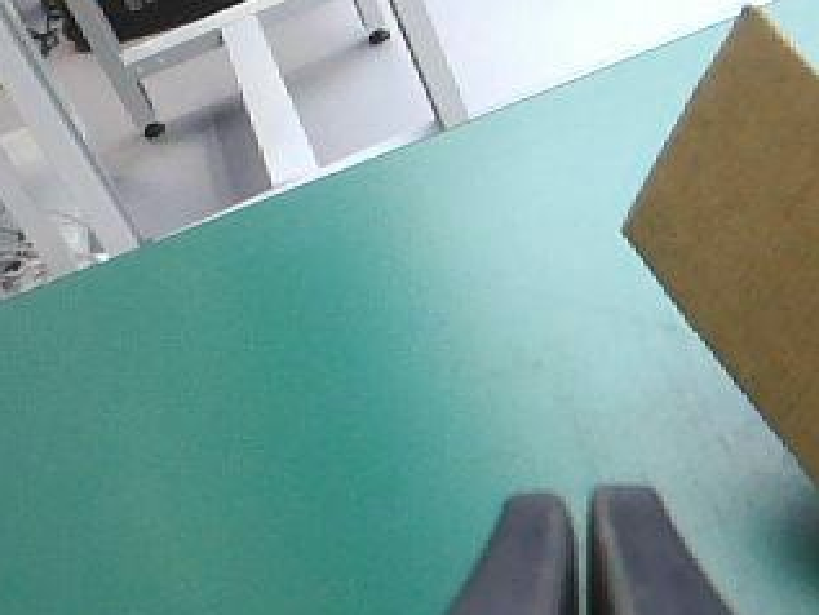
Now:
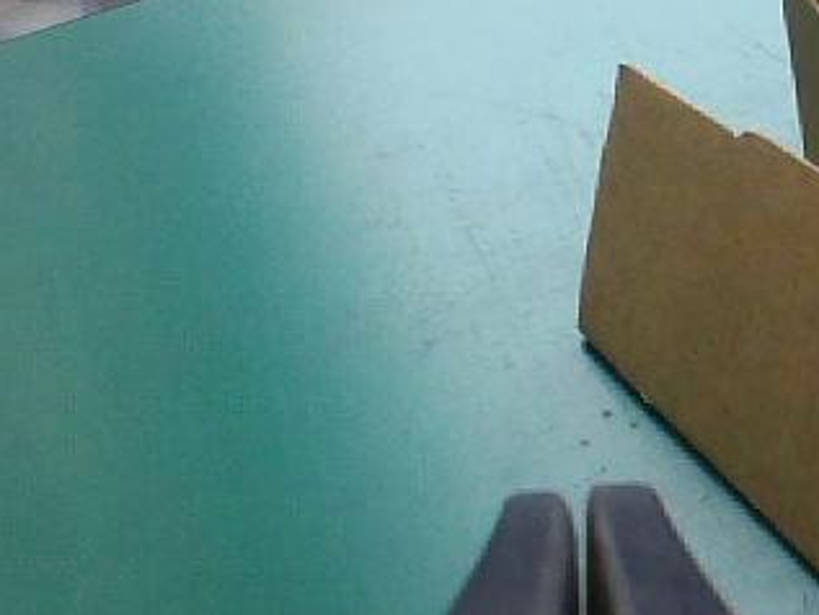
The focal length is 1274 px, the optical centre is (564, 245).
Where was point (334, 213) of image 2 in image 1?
[450, 441]
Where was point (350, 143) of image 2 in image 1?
[463, 359]
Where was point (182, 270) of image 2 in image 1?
[298, 510]
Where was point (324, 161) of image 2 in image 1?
[437, 381]
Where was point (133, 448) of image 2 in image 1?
out of view
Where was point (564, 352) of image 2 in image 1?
out of view
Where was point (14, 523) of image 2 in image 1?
out of view
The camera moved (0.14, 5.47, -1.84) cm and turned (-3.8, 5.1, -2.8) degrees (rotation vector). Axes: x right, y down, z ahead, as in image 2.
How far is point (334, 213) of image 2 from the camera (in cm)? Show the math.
Match in image 1: (450, 441)
Lens distortion: small
With the camera's turn undone = (450, 441) rotated by (3.8, -5.1, 2.8) degrees = (328, 349)
Shift in y = 349 - 213 = 136 px
Pixels from centre = 349 - 245 = 104 px
Depth = (focal length · move down - pixels from centre · move ahead) / shift = (1274 · 5.47 - 104 · (-1.84)) / 136 = (6968.78 - (-191.36)) / 136 = 7160.14 / 136 = 52.6 cm
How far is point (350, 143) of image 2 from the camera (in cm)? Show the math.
Match in image 1: (463, 359)
Lens distortion: small
With the camera's turn undone = (463, 359) rotated by (3.8, -5.1, 2.8) degrees = (345, 267)
Shift in y = 267 - 143 = 124 px
Pixels from centre = 267 - 245 = 22 px
Depth = (focal length · move down - pixels from centre · move ahead) / shift = (1274 · 5.47 - 22 · (-1.84)) / 124 = (6968.78 - (-40.48)) / 124 = 7009.26 / 124 = 56.5 cm
